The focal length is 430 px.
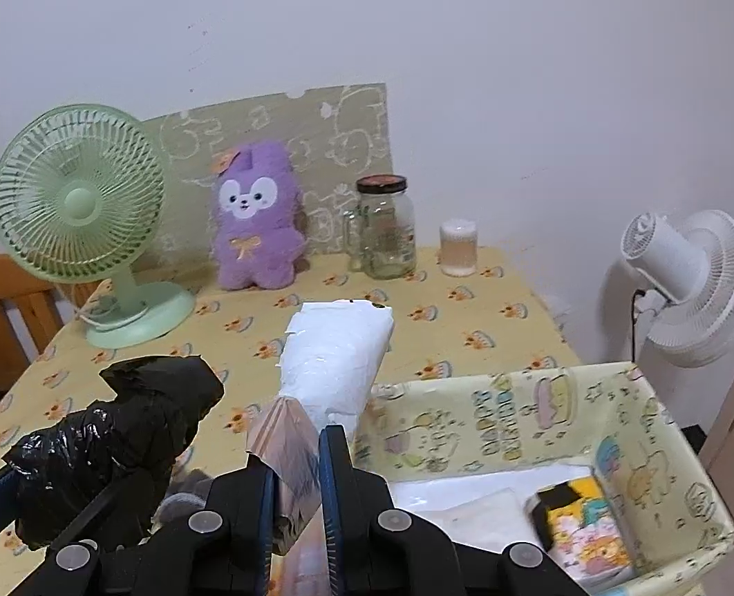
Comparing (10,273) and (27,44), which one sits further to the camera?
(10,273)

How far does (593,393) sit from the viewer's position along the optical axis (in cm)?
25.4

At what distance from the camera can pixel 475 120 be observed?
2.077 feet

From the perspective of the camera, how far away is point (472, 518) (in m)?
0.230

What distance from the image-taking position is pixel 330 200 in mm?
677

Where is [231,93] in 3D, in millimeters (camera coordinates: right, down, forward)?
(-197, -323, 584)

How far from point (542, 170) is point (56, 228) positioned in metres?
0.720

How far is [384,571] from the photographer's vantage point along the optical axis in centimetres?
6.5

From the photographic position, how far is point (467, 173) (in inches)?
26.44

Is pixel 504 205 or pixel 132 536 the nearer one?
pixel 132 536

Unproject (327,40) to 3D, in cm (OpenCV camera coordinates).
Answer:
(-4.4, -39.3, 56.2)

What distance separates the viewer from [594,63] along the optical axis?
1.925ft

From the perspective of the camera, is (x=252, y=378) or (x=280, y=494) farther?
(x=252, y=378)

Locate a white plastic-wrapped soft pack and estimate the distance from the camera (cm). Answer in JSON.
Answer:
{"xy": [334, 364], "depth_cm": 13.0}

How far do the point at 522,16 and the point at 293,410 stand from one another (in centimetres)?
72.1

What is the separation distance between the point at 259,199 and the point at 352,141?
17.8cm

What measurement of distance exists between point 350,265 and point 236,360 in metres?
0.272

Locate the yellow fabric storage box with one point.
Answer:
(666, 444)

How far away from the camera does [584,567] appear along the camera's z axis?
0.612 ft

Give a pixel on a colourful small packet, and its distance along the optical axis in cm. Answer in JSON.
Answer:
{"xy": [587, 523], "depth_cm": 21.2}
